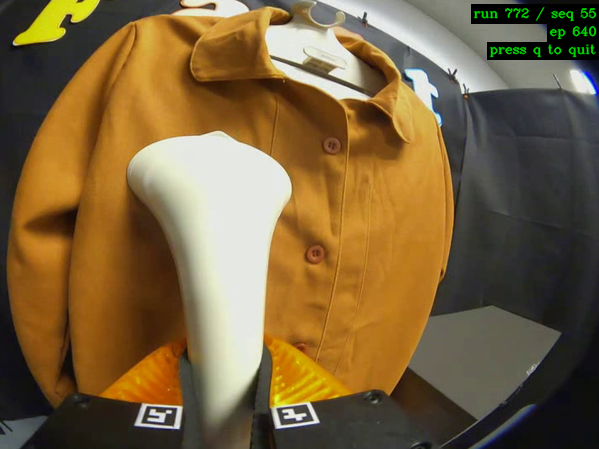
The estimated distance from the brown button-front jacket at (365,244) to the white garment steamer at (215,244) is 161 millimeters.
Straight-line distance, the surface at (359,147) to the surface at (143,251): 196 millimeters.
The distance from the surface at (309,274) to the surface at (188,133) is 154 millimeters.
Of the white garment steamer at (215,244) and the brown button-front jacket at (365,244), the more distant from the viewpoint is the brown button-front jacket.
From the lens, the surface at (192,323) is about 101 millimeters away.
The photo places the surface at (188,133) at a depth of 170 millimeters.
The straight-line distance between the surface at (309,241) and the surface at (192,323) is 129 millimeters.
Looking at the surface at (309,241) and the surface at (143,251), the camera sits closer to the surface at (143,251).
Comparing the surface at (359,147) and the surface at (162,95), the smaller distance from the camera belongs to the surface at (162,95).
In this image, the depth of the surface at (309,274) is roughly 217 millimeters.
